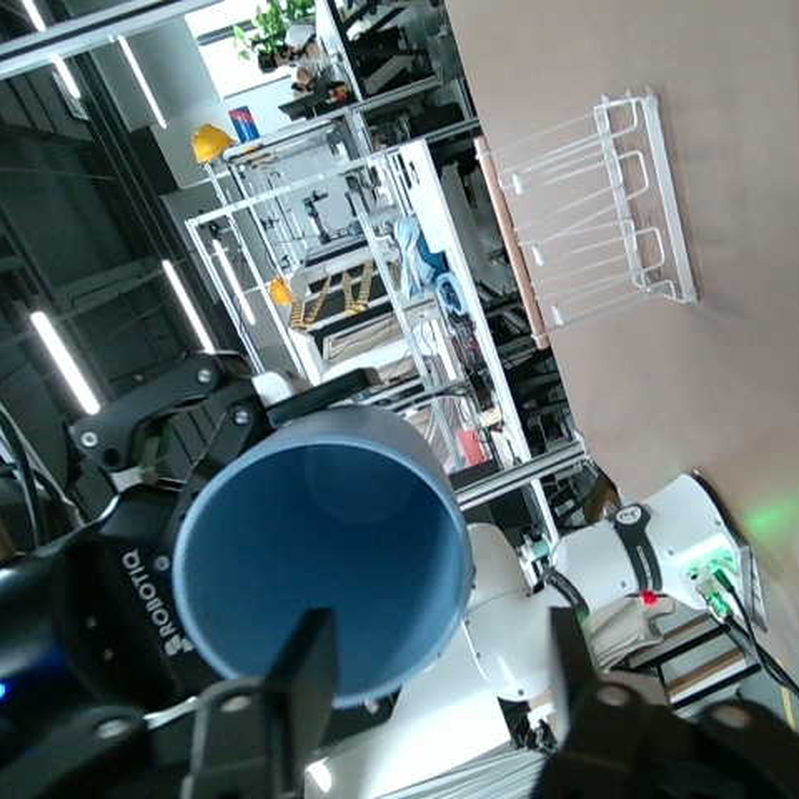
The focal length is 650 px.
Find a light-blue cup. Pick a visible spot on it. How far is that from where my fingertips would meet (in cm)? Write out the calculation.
Where the fingertips would meet: pixel (439, 636), depth ≈ 16.4 cm
Light-blue cup: pixel (335, 515), depth ≈ 24.7 cm
Forward = object depth - fingertip depth = 24.7 - 16.4 = 8.3 cm
Right of the fingertips ≈ -4.5 cm
Down from the fingertips ≈ -1.6 cm
Straight-line distance = sqrt(forward^2 + right^2 + down^2) = sqrt(8.3^2 + (-4.5)^2 + (-1.6)^2) = 9.6 cm
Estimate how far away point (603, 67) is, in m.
0.741
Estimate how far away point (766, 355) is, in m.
0.646
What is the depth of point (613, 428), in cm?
131.7
